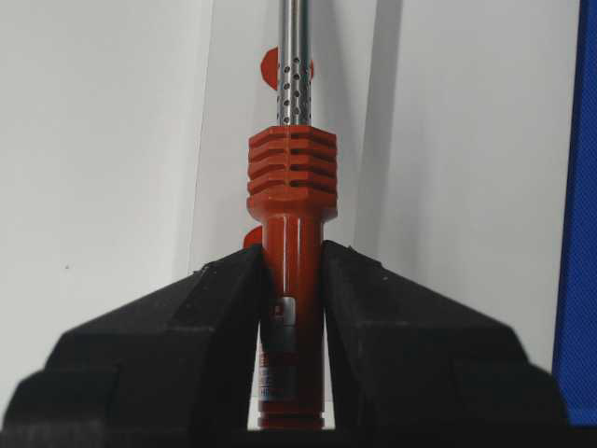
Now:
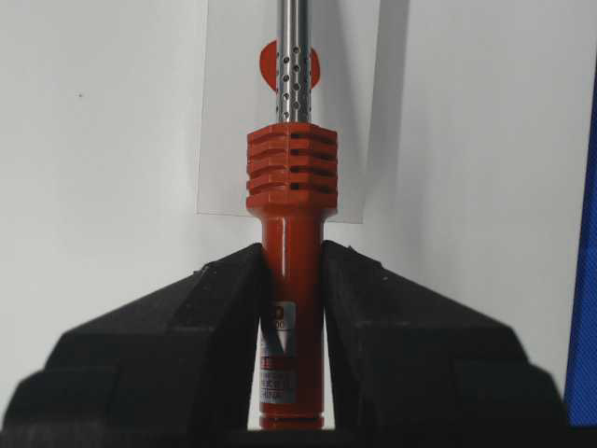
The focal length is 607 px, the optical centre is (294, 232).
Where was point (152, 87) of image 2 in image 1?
[142, 254]
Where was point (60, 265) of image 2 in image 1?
hidden
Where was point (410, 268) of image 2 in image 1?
hidden
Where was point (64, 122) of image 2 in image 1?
[53, 287]
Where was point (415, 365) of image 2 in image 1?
on the gripper
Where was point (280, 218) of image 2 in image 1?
moved
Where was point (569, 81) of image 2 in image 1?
[542, 252]
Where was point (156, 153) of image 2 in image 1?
hidden
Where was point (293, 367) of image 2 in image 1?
moved
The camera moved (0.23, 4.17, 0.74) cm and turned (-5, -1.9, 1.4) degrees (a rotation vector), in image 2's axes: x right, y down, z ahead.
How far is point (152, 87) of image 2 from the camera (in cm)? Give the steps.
Same point in image 1: (142, 254)
Lens distortion: small
With the camera's turn undone = (142, 254) rotated by (5, 1.9, -1.4) degrees = (163, 204)
Parallax in y = 204 - 87 = 117 px
Pixels from centre = 204 - 232 = -28 px
Depth = (focal length × move down - pixels from centre × move ahead) / parallax = (607 × 4.17 - (-28) × 0.74) / 117 = (2531.19 - (-20.72)) / 117 = 2551.91 / 117 = 21.8 cm
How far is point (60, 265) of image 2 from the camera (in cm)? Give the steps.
Same point in image 1: hidden, so can't triangulate
Depth by eye ≈ 21.9 cm
